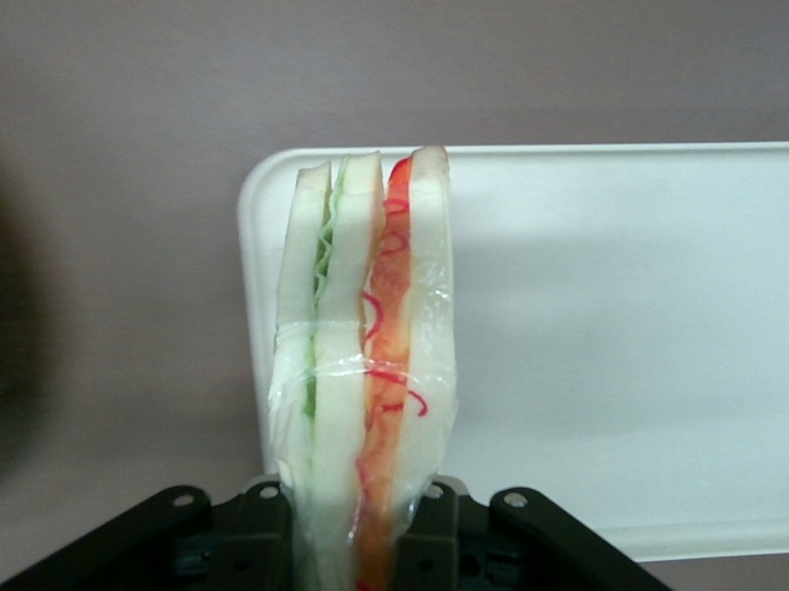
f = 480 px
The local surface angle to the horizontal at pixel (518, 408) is 1°.
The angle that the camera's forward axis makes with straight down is 14°.
